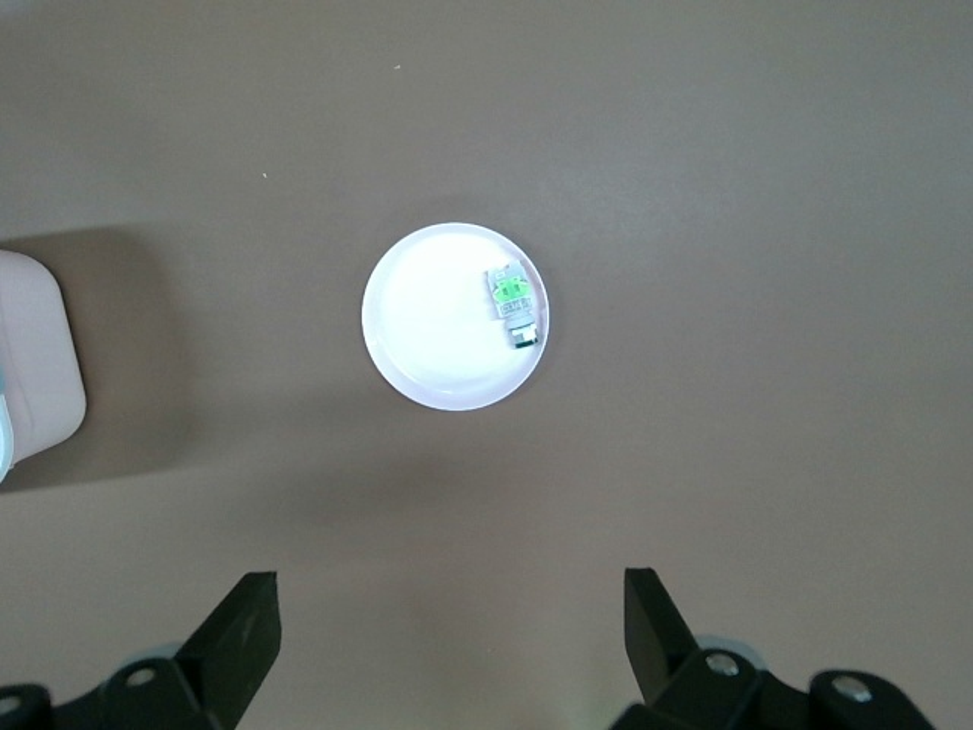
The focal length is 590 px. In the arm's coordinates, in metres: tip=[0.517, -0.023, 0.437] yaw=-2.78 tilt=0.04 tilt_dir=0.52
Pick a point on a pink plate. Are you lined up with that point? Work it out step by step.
Pink plate: at (427, 326)
Spot straight below the gripper: (491, 373)
Gap right in the image ≈ -0.063 m
Gap up in the image ≈ 0.048 m
Image right, in the arm's axes = (cos(yaw), sin(yaw)) = (cos(-2.78), sin(-2.78)) = (-0.935, -0.354)
Image up, in the arm's axes = (-sin(yaw), cos(yaw)) = (0.354, -0.935)
Move = gap right × image right + gap up × image up = -0.063 × (-0.935, -0.354) + 0.048 × (0.354, -0.935) = (0.076, -0.023) m
Target = tip + move = (0.517, -0.023) + (0.076, -0.023) = (0.593, -0.046) m
Distance to move = √(0.076² + (-0.023)²) = 0.079 m
Lined up (within 0.02 m)? 0.079 ≥ 0.02, so no
